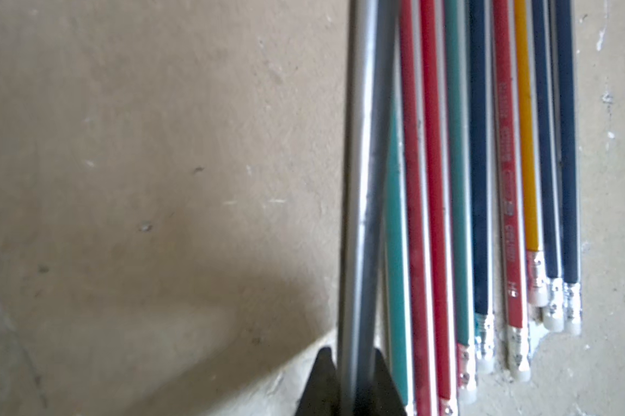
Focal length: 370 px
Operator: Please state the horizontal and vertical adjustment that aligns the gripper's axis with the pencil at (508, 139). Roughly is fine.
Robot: Right 6 cm, up 4 cm.
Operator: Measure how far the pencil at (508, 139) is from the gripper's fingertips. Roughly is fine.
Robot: 9 cm.
